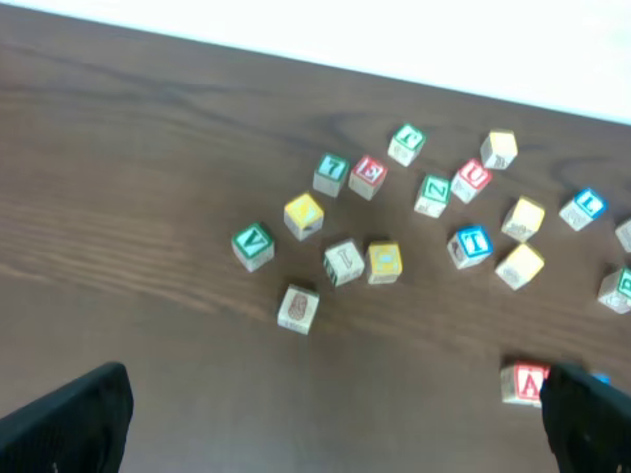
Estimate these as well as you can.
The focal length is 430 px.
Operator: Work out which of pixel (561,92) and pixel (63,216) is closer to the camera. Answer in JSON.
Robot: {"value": "pixel (63,216)"}
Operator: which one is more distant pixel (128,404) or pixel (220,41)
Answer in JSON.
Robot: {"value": "pixel (220,41)"}
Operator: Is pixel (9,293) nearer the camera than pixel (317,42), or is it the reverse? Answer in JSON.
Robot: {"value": "pixel (9,293)"}
